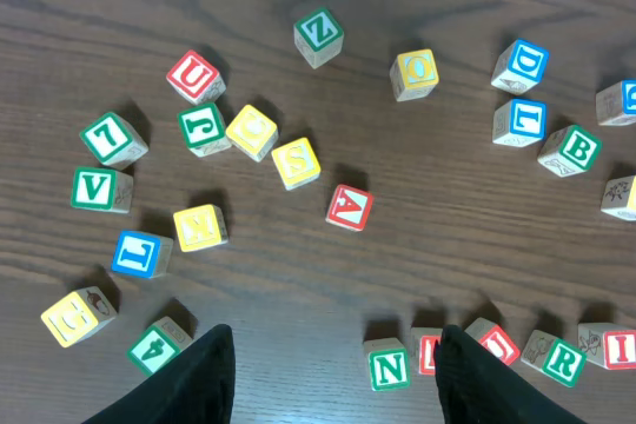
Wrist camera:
If detections are sorted by top-left-origin y in ascending order, which comes first, the block at (83, 312) or the red-rimmed cube at (351, 201)?
Options: the red-rimmed cube | the block
the red-rimmed cube
Does the right half of the photo contain less or more of the block at (83, 312) than the left half?
Options: less | more
less
For someone behind the camera facing the same way, is the block at (83, 312) on their left-hand side?
Options: yes | no
yes
